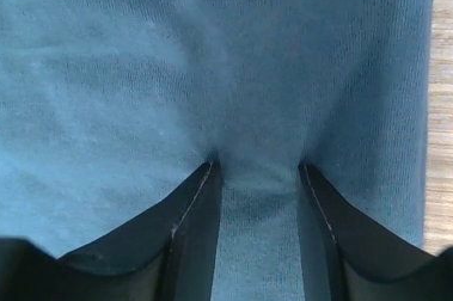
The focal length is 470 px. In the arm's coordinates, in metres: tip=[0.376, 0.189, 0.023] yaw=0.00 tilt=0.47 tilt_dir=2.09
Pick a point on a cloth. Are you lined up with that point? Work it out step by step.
Cloth: at (115, 10)
Where the gripper would land: (256, 176)
Gap right in the image ≈ -0.038 m
Gap up in the image ≈ 0.052 m
Image right, in the arm's axes = (cos(yaw), sin(yaw)) = (cos(0.00), sin(0.00)) = (1.000, 0.000)
Image up, in the arm's axes = (-sin(yaw), cos(yaw)) = (0.000, 1.000)
Move = gap right · image right + gap up · image up = -0.038 · (1.000, 0.000) + 0.052 · (0.000, 1.000) = (-0.038, 0.052) m
Goal = tip + move = (0.376, 0.189) + (-0.038, 0.052) = (0.338, 0.241) m
Distance to move = √((-0.038)² + 0.052²) = 0.064 m
Lined up (within 0.02 m)? 0.064 ≥ 0.02, so no
